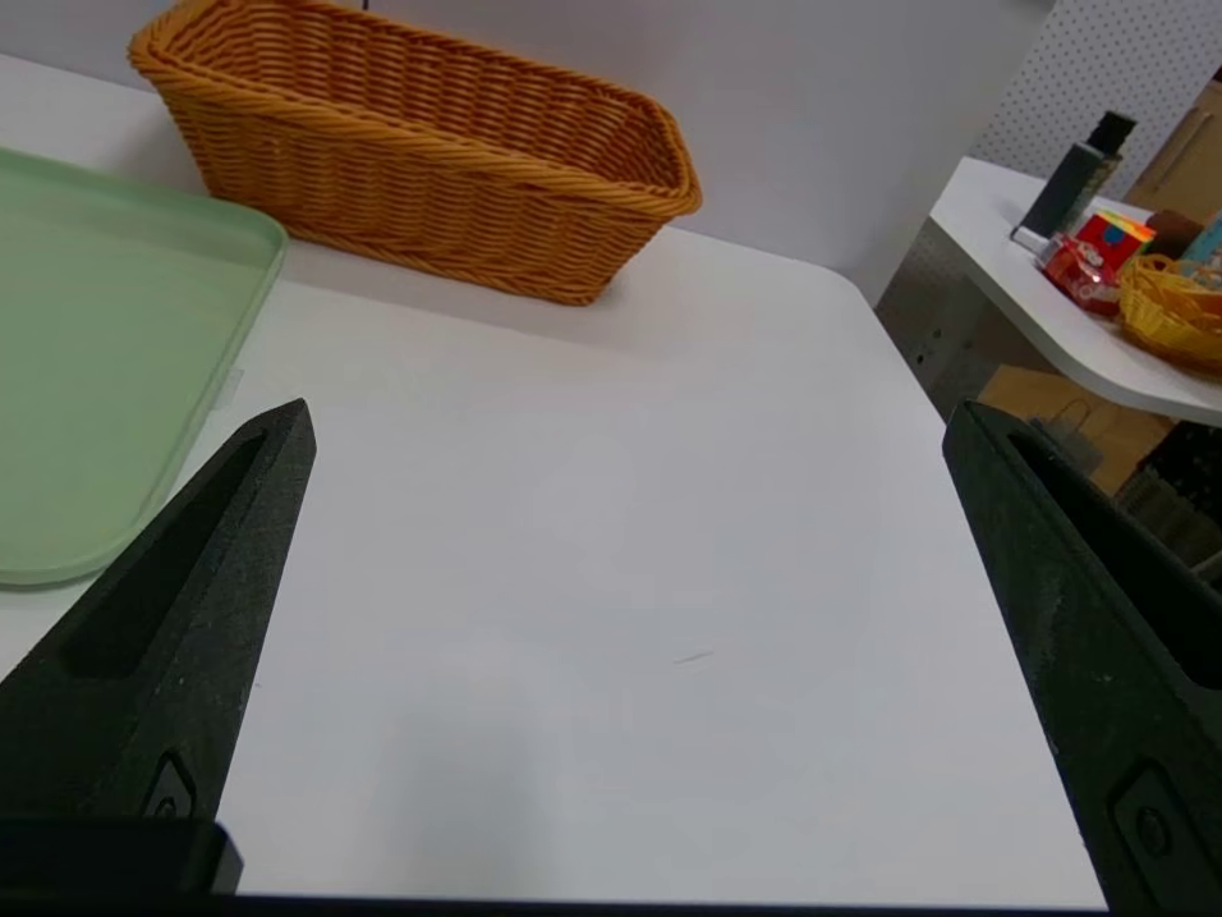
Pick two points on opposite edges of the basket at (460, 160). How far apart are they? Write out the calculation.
Real size: about 26.1 cm
Edges: (135, 68), (667, 220)
Size in the image = sqrt((667 - 135)^2 + (220 - 68)^2) = 553 px
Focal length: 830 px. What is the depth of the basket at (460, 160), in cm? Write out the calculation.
Depth = focal length * real size / size in the image = 830 * 26.1 / 553 = 39.2 cm
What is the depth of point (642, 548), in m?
0.35
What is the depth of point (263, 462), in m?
0.10
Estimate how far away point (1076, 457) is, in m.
1.51
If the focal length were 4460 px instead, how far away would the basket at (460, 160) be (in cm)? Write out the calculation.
Depth = focal length * real size / size in the image = 4460 * 26.1 / 553 = 210.5 cm
